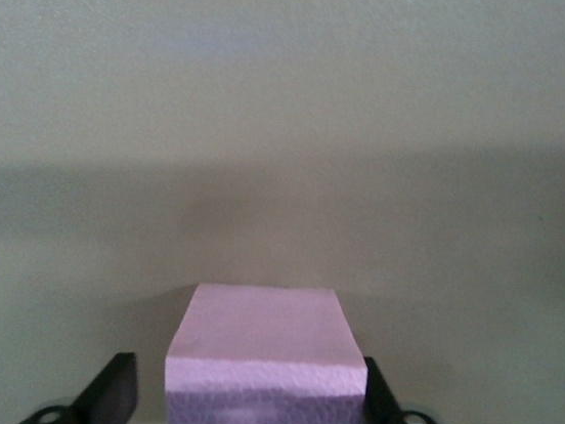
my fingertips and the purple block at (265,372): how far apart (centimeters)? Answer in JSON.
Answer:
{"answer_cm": 5.8}
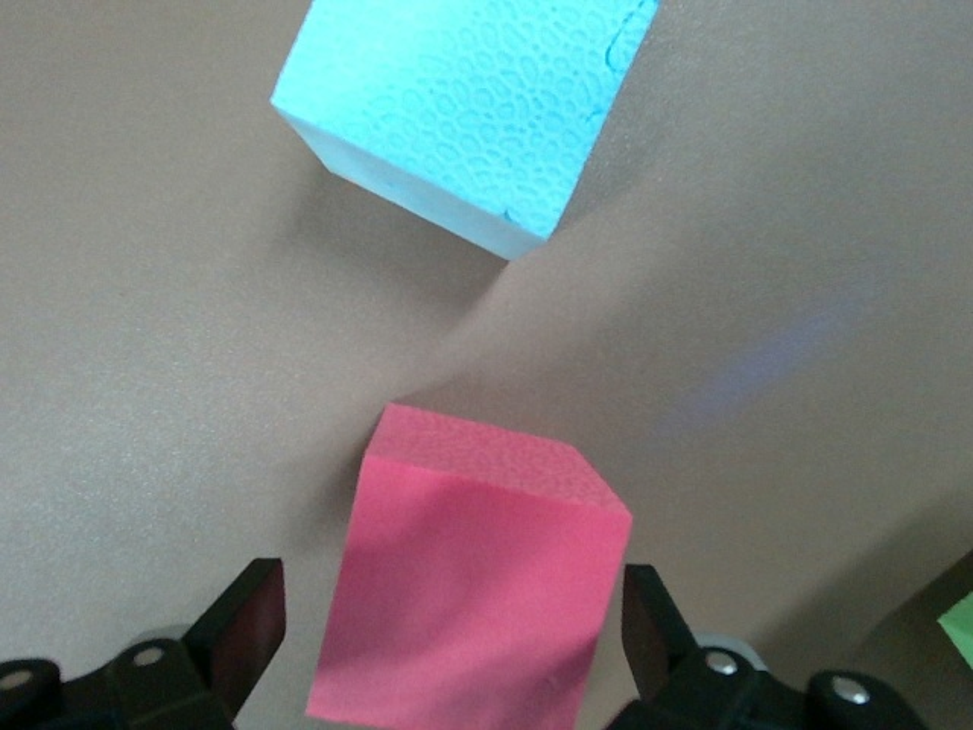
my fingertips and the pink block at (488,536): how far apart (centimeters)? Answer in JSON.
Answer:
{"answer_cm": 5.1}
